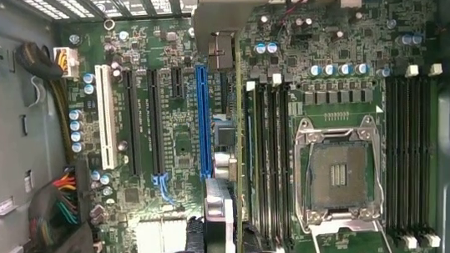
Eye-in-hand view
The CPU socket has a width of 7 cm.
